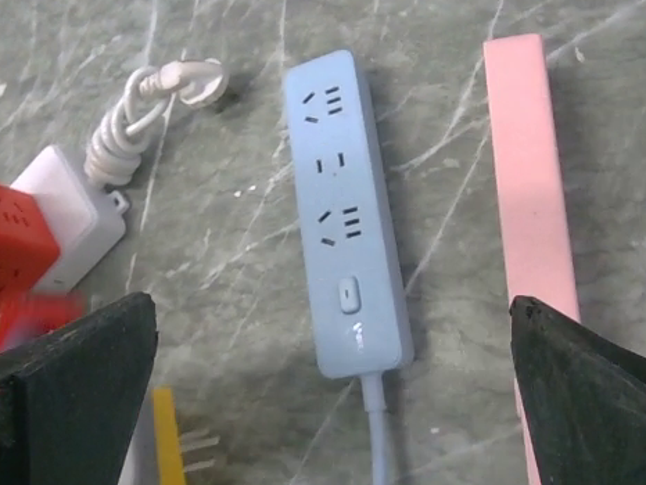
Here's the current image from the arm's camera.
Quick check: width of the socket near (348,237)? 46 millimeters.
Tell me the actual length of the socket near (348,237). 174 millimeters.
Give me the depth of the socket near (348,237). 303 millimeters.
